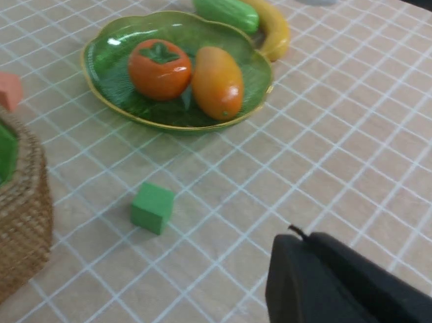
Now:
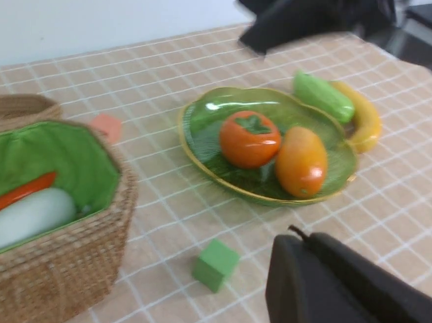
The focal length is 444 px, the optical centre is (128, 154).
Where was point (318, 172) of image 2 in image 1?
[235, 91]
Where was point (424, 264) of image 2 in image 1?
[353, 163]
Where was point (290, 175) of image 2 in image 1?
[208, 99]
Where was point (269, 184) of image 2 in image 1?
[192, 112]
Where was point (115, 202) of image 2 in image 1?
[17, 171]
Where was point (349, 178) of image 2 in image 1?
[268, 90]
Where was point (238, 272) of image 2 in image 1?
[177, 208]
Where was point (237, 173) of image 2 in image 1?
[161, 108]
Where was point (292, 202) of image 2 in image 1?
[217, 127]
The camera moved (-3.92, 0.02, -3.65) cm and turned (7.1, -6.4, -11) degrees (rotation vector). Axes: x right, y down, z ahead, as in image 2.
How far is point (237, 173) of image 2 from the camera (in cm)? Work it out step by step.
Same point in image 1: (161, 108)
Lens distortion: small
Corrected for the turn = (161, 108) rotated by (-7.1, 6.4, 11) degrees = (214, 175)
Disparity in x = 214 − 237 = -23 px
Pixels from centre = 214 − 128 = 86 px
Depth = (focal length × move right − pixels from centre × move ahead) / disparity = (444 × (-3.92) − 86 × (-3.65)) / (-23) = (-1740.48 − (-313.9)) / (-23) = -1426.58 / (-23) = 62.0 cm
